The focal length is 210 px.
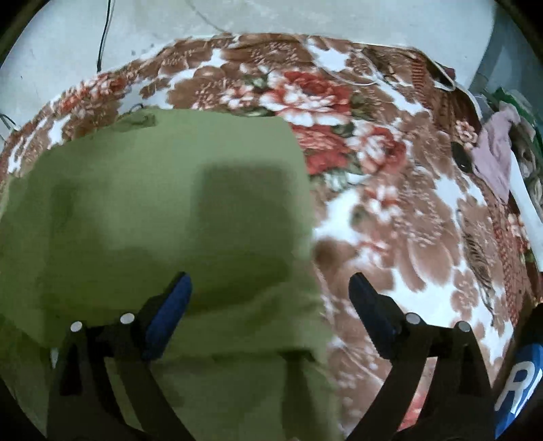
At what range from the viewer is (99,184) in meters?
0.182

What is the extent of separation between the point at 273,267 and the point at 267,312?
0.041 m

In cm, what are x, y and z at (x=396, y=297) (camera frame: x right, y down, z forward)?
(13.8, 8.6, 18.9)

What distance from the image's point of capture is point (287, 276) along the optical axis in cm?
17.5

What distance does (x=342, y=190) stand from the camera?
0.250 metres

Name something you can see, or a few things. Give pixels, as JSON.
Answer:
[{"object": "garment", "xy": [170, 204]}]

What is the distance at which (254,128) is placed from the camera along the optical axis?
0.249 meters

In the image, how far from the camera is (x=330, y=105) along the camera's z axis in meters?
0.342

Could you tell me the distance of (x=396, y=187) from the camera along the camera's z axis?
263 millimetres

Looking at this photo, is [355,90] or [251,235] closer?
[251,235]

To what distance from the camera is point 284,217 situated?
207 mm

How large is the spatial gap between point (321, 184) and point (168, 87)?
37.1 cm

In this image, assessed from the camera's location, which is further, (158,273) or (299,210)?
(299,210)

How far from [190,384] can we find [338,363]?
0.436 feet

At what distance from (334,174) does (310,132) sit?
92mm

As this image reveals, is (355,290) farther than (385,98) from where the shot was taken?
No

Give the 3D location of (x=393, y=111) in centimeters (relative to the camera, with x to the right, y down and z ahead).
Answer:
(26.8, -23.7, 35.4)

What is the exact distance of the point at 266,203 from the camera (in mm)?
213
